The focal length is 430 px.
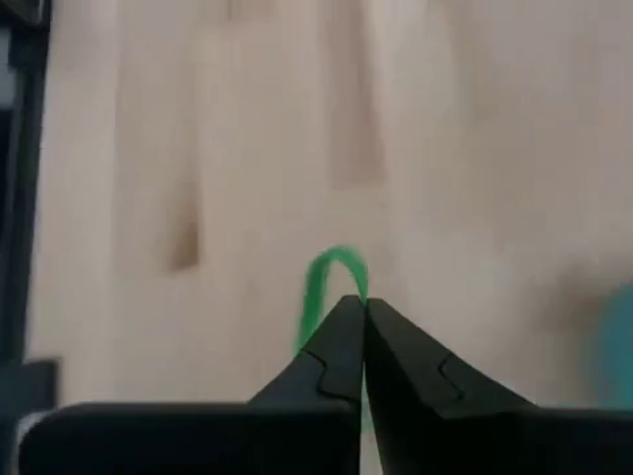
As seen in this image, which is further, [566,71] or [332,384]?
[566,71]

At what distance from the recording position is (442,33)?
0.215m

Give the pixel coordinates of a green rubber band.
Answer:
(335, 275)

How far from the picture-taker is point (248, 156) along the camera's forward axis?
0.218 meters

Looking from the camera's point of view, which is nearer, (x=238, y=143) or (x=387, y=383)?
(x=387, y=383)

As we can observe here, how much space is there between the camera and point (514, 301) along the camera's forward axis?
0.181 metres

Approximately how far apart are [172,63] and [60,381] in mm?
174

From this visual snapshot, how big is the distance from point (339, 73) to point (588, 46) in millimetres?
121

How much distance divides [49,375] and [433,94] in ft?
0.750

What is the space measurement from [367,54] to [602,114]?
115mm

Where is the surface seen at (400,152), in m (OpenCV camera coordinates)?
(0.040, -0.041, 0.205)

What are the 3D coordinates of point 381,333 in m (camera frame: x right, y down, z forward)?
(0.013, 0.019, 0.084)

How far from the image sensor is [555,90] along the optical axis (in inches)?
7.83

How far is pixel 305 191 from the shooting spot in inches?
8.19

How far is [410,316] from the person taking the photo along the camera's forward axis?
187mm

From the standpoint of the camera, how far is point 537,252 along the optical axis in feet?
0.603

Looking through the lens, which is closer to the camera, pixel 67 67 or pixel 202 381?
pixel 202 381

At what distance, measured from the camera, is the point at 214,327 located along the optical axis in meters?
0.200
